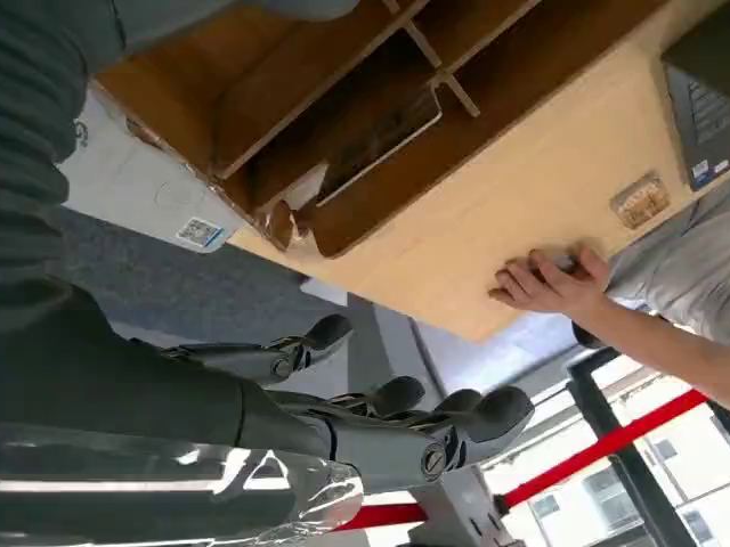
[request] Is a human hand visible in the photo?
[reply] Yes, it is.
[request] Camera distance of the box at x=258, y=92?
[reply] About 22.3 cm.
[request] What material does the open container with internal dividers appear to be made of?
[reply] It appears to be made of brown cardboard.
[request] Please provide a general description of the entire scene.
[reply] A dark robotic hand extends across the view near a light wooden surface that holds an open brown container with dividers. A person in a grey top rests a hand on the surface, and part of a dark device with a keyboard is visible beside it. A red bar and bright windows appear in the background.
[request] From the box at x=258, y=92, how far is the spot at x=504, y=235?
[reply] That's roughly 36.1 cm.
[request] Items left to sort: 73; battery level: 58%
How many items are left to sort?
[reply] 73 items
